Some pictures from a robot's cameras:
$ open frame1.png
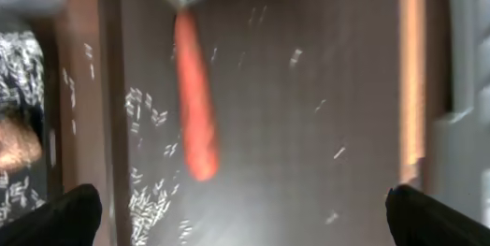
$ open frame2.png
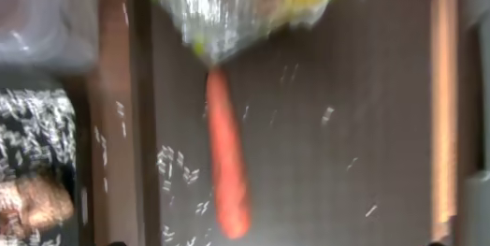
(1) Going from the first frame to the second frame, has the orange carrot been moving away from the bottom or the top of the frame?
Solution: The top.
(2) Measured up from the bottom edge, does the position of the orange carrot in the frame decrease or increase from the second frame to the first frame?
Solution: Increase.
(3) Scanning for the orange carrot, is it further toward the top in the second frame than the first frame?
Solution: No.
